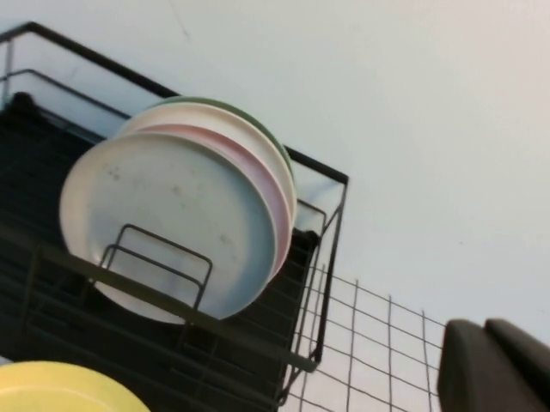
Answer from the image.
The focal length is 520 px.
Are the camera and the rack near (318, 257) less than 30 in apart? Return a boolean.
True

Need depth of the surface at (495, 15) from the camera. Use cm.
47.6 cm.

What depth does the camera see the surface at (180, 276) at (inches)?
18.7 in.

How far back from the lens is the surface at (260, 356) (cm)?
49.7 cm.

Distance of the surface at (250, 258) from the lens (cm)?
45.1 cm.

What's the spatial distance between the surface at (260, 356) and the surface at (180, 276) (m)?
0.110 m.

